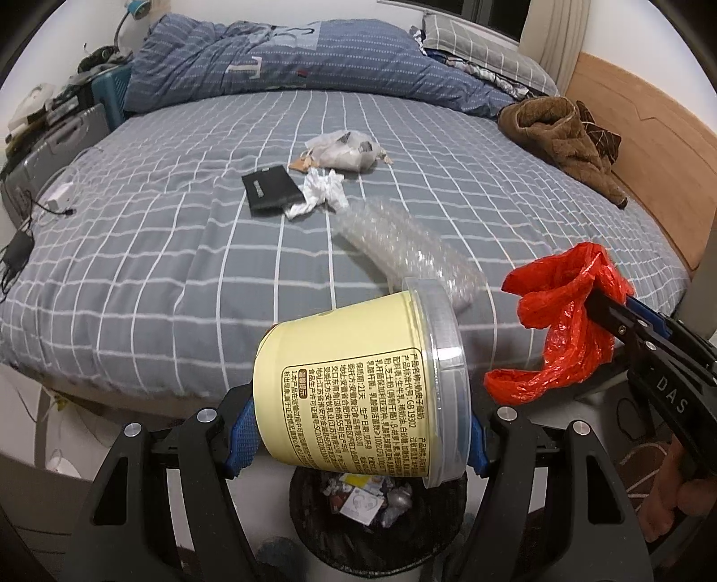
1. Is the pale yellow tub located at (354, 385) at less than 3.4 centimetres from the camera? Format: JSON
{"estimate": false}
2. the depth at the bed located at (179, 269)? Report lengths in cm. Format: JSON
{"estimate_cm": 22.5}
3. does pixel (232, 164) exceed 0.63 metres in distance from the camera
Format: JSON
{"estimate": false}
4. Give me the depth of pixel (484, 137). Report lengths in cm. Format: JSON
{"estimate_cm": 63.5}
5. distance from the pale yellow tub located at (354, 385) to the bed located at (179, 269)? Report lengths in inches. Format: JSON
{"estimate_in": 9.0}
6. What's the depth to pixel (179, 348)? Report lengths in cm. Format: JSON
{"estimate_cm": 19.7}
